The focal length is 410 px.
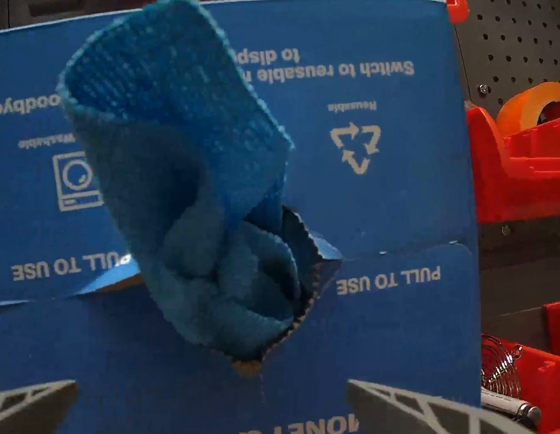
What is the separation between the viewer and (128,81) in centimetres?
7.6

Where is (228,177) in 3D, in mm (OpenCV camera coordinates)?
(-12, -10, 98)

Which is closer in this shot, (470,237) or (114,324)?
(114,324)

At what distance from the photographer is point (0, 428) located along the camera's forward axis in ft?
0.215

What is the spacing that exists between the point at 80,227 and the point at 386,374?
0.384 ft

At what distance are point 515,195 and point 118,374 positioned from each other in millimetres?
262

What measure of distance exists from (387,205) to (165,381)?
96 mm

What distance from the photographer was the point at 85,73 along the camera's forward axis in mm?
74

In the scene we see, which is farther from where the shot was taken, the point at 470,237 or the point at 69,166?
the point at 470,237

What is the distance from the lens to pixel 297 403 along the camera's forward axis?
0.451ft

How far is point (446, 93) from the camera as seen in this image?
15.5 centimetres

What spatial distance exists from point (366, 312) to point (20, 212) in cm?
12.0

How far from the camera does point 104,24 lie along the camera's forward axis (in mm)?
128

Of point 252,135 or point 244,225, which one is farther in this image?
point 244,225

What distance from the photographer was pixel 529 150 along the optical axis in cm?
34.8

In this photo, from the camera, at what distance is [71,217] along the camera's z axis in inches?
4.80

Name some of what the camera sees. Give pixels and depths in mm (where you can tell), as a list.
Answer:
- bright-blue microfibre shop towel (185, 184): 91 mm
- blue cardboard carton (360, 370)

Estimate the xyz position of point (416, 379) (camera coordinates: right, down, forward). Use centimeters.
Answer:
(5.1, 5.8, 14.8)
